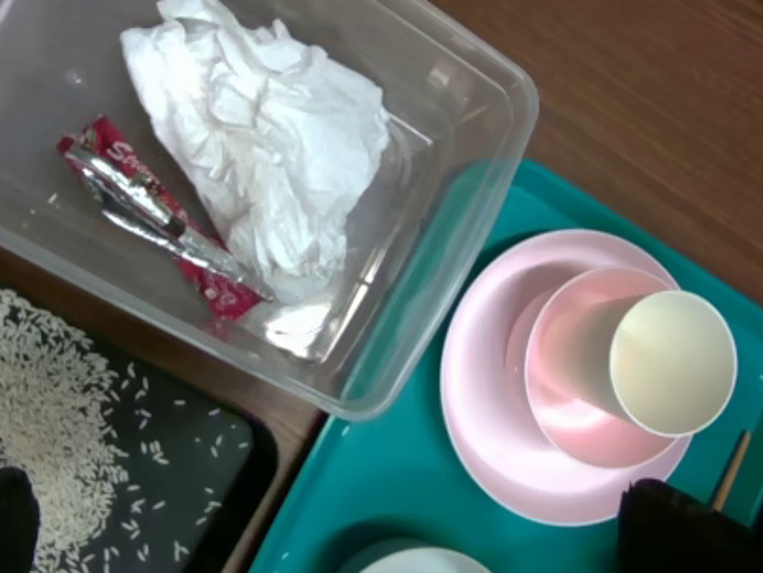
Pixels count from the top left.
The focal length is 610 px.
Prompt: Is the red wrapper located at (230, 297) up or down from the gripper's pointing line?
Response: In the end effector's frame, pointing straight at the red wrapper located at (230, 297) requires the gripper to move down.

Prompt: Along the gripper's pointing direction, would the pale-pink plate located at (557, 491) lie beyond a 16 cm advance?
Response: Yes

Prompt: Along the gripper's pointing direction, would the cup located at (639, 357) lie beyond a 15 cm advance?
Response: Yes

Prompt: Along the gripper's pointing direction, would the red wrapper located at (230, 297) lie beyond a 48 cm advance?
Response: No

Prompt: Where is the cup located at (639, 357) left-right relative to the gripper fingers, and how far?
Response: Maybe 16.5 cm to the right.

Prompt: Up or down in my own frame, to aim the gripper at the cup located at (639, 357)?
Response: In the tool frame, pointing straight at the cup located at (639, 357) requires the gripper to move down.

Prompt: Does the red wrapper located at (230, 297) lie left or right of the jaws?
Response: Easy: left.

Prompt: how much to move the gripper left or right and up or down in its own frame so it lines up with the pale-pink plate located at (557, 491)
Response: It's 14.6 cm to the right and 22.0 cm down in the gripper's frame.

